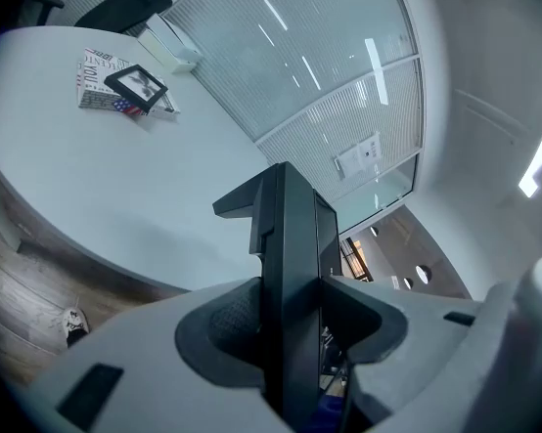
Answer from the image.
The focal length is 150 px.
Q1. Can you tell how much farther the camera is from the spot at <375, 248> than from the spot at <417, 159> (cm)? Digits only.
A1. 385.6

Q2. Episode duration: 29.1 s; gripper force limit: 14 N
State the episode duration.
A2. The episode duration is 29.1 s.

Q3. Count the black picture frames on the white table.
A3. There is one black picture frame on the table.

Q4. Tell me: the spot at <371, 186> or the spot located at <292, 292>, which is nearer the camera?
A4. spot located at <292, 292>

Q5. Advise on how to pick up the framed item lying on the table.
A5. Grip it gently by its dark border and avoid pressing on the middle.

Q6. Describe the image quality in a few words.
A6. Slightly soft, with strong wide-angle distortion.

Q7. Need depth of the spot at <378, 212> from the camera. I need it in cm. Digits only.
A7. 205.1

